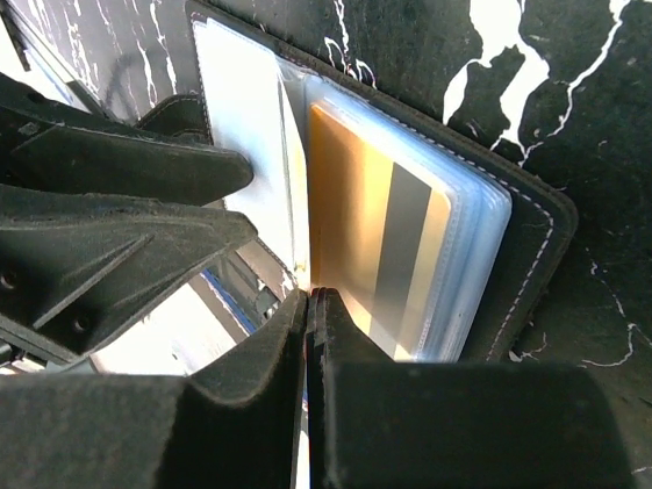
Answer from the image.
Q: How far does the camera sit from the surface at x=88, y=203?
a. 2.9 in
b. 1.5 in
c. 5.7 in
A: c.
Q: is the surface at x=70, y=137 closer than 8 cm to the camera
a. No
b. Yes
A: a.
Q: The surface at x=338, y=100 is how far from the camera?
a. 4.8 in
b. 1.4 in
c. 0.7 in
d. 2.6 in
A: a.
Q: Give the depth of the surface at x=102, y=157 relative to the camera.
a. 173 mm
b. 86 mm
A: a.
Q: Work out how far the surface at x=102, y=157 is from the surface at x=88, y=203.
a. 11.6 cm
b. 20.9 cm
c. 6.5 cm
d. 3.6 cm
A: d.
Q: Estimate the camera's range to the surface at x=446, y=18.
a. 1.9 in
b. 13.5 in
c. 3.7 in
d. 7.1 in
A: c.
